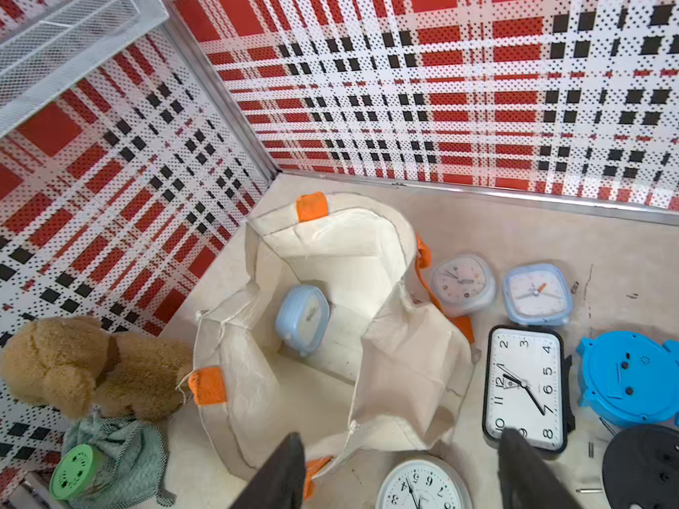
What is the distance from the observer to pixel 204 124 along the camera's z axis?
83.2 centimetres

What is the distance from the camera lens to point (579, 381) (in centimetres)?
39.4

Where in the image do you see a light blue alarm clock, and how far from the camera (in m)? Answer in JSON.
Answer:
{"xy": [302, 318], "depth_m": 0.544}

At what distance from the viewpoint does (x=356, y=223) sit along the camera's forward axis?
463mm

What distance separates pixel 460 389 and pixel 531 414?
0.096 meters

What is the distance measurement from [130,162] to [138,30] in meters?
0.218

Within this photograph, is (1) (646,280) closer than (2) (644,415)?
No

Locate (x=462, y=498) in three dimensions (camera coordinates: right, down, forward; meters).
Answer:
(0.140, 0.260, 0.354)

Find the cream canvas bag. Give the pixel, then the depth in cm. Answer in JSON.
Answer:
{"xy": [363, 260], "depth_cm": 52.0}

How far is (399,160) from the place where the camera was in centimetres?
75.1

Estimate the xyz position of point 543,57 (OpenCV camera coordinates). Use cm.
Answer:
(29.9, -26.9, 45.4)

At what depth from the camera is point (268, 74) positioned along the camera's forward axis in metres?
0.729

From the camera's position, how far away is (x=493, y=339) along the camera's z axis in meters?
0.440

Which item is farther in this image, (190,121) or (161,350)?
(190,121)

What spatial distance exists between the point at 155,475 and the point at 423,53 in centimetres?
75.6

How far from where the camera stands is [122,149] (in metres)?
0.711

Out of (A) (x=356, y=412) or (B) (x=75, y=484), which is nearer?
(A) (x=356, y=412)

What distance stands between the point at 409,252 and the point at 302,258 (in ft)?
0.615

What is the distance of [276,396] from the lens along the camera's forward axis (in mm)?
440
